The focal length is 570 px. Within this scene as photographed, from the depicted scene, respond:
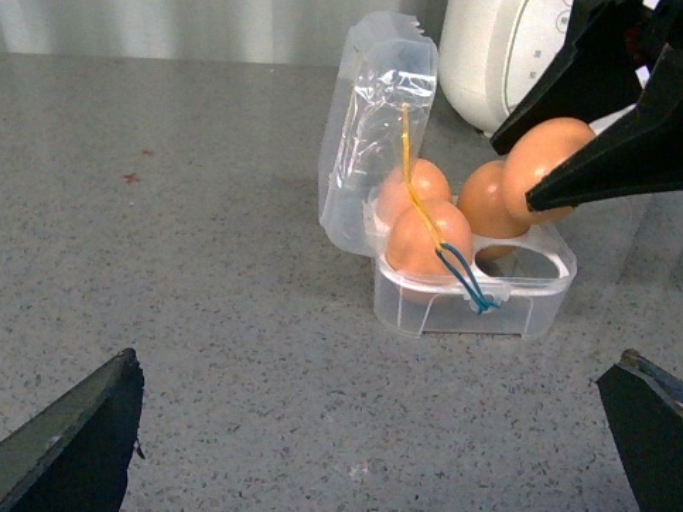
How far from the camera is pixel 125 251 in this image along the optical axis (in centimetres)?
33.2

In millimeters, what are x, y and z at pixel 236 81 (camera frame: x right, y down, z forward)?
(-121, -202, 646)

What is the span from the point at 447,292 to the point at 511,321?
0.04 metres

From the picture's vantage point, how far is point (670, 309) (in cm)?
32.3

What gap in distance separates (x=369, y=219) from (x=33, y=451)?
0.679 ft

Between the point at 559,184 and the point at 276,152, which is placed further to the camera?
the point at 276,152

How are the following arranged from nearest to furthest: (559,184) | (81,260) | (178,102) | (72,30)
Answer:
(559,184)
(81,260)
(178,102)
(72,30)

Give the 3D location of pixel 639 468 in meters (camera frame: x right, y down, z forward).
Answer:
(0.049, 0.035, 0.093)

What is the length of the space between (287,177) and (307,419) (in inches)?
9.25

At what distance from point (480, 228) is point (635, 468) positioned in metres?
0.21

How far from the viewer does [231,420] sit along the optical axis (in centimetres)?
23.2

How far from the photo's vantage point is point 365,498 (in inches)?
8.17

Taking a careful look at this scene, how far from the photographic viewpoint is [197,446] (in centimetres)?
22.1

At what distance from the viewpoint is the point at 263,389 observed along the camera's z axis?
0.25 m

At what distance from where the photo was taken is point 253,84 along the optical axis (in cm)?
64.0

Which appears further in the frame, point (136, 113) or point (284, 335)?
point (136, 113)

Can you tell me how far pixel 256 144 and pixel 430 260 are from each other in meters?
0.27

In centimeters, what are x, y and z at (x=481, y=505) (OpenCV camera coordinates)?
(5.1, 9.2, 20.9)

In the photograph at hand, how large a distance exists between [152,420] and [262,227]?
163 millimetres

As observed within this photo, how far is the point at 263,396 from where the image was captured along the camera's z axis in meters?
0.24

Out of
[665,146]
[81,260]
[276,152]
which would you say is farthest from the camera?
[276,152]

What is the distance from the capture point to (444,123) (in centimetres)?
55.7
